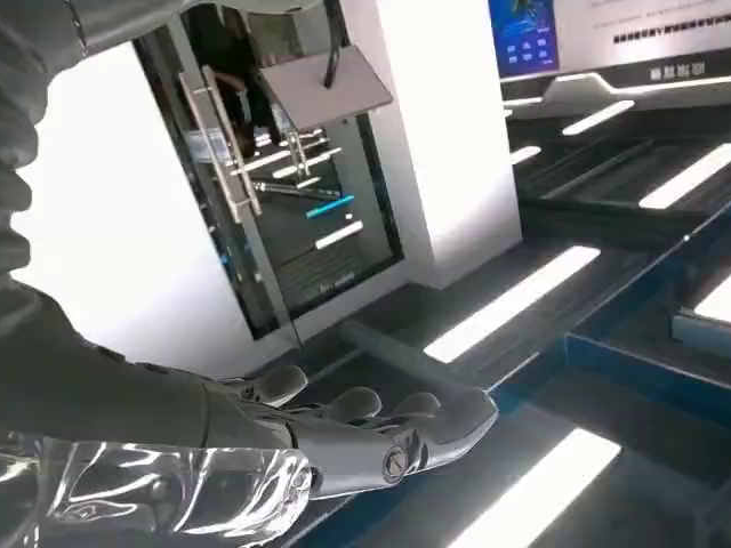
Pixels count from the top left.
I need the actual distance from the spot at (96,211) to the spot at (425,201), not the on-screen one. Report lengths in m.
1.96m.

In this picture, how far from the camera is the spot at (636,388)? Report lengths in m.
2.17m.

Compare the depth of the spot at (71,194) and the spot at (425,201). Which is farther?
The spot at (425,201).

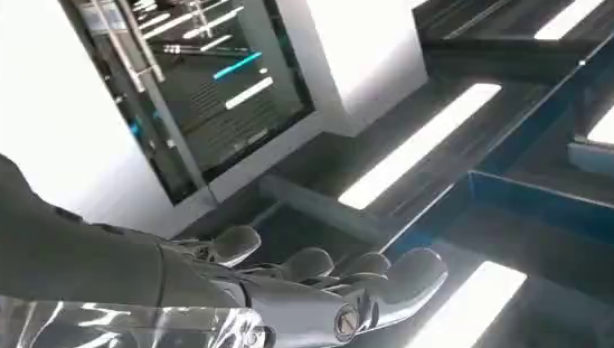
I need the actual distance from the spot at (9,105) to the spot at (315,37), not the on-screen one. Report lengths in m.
1.84m.

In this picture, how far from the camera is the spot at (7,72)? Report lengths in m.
2.48m.

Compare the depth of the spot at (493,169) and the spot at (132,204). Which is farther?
The spot at (132,204).

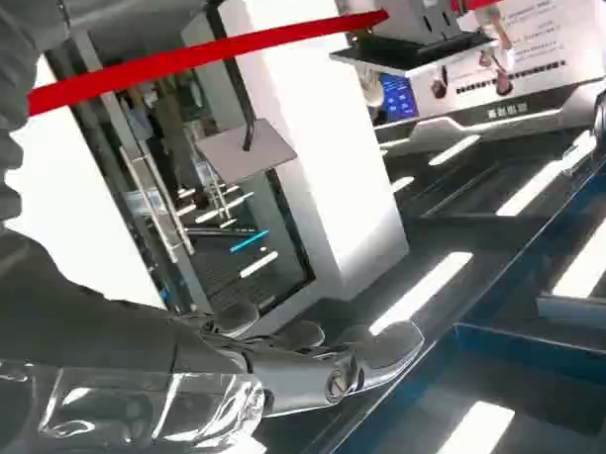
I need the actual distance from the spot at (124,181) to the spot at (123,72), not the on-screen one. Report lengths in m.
2.26m.

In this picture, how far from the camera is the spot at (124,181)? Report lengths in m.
3.01m.

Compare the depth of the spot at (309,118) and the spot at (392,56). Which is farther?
The spot at (309,118).

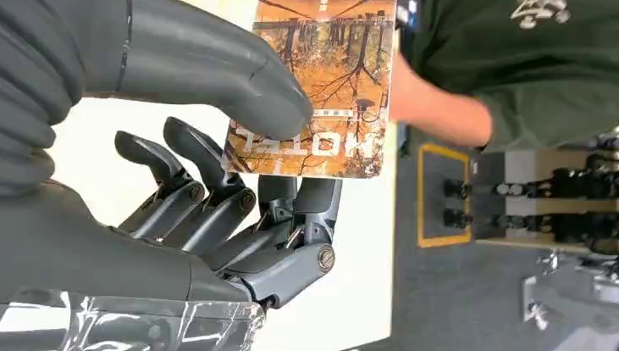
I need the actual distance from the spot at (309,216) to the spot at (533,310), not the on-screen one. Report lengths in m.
3.65m.

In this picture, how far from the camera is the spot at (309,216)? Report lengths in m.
0.13m.

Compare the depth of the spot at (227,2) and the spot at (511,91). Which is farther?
The spot at (511,91).

